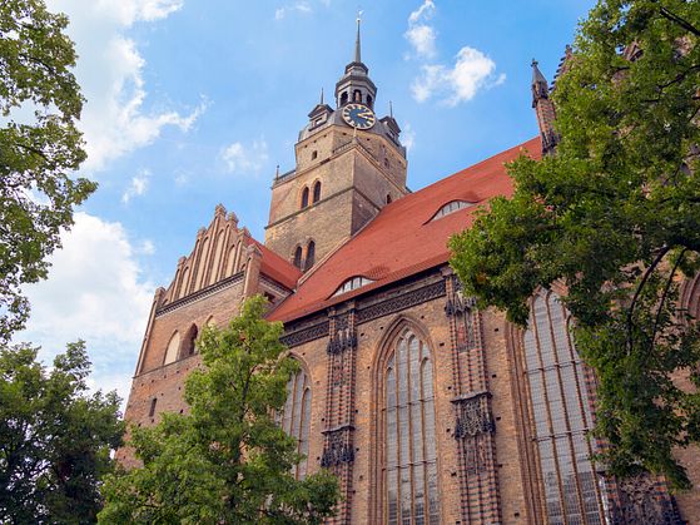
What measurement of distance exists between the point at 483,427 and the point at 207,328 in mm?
6402

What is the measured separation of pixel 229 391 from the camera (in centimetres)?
1139

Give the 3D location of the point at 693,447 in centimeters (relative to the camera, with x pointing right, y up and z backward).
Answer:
(634, -342, -1082)

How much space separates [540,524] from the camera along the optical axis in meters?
12.0

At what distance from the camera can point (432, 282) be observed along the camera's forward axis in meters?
16.4

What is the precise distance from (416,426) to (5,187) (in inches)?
414

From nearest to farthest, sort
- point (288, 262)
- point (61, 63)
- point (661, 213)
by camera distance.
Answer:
point (661, 213), point (61, 63), point (288, 262)

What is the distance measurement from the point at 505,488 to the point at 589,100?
8.26 metres

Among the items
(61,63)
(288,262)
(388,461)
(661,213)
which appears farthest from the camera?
(288,262)

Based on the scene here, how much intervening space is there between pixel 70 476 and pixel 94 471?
583 mm

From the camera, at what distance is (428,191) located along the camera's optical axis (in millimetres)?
25606

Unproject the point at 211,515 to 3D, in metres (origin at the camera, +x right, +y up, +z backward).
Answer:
(-2.18, -3.98, -9.62)

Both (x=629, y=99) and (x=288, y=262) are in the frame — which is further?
(x=288, y=262)

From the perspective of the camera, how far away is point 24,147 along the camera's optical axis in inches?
350

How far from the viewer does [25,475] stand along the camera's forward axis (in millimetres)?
15590

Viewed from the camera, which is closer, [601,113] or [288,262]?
[601,113]

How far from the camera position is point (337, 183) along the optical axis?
27789 millimetres

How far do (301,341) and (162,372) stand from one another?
20.0ft

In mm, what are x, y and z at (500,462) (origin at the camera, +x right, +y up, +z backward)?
(3262, -4344, -12914)

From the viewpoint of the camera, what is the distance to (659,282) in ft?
27.7

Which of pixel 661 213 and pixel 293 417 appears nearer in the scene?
pixel 661 213

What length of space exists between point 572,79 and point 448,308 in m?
7.64

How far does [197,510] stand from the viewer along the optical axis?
9753 mm
